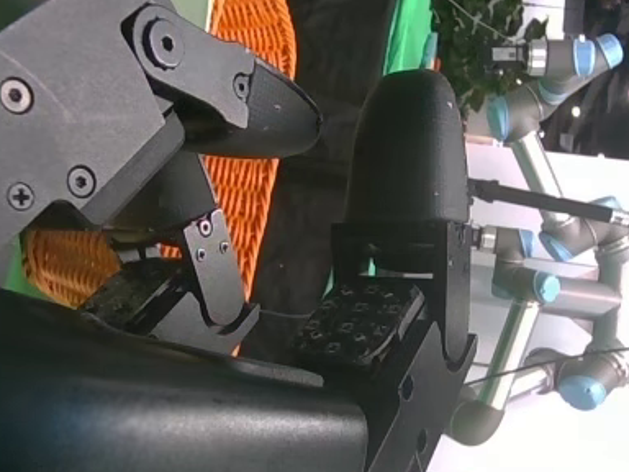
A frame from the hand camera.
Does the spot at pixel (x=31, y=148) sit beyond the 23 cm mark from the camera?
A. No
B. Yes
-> A
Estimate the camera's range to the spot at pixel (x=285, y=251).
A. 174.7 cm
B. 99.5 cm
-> B
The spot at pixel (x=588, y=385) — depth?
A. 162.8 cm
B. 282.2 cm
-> A
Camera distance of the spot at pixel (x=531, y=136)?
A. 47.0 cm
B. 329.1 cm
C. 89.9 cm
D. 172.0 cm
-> D
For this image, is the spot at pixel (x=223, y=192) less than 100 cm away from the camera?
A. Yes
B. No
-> A
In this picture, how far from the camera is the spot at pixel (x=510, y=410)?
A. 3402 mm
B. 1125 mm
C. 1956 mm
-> C
